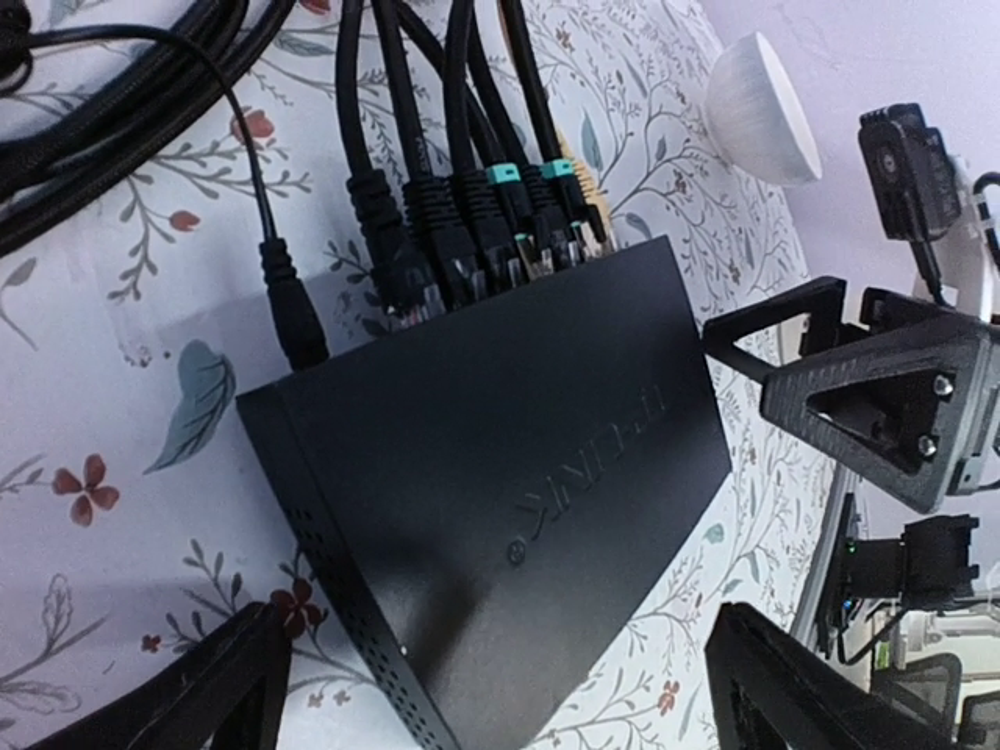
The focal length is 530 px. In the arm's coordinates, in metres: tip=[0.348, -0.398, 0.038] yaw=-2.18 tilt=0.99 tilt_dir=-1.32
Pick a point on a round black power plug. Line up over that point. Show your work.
Round black power plug: pixel (292, 307)
Spot straight below the gripper: (467, 629)
Error right in the image ~ -0.035 m
Error up in the image ~ 0.063 m
Image right, in the arm's axes = (cos(yaw), sin(yaw)) = (cos(-2.18), sin(-2.18)) = (-0.572, -0.820)
Image up, in the arm's axes = (-sin(yaw), cos(yaw)) = (0.820, -0.572)
Move = error right * image right + error up * image up = -0.035 * (-0.572, -0.820) + 0.063 * (0.820, -0.572) = (0.072, -0.007) m
Goal = tip + move = (0.348, -0.398) + (0.072, -0.007) = (0.420, -0.405) m
Distance to move = sqrt(0.072**2 + (-0.007)**2) = 0.072 m
Already lined up (within 0.02 m)? 0.072 >= 0.02, so no
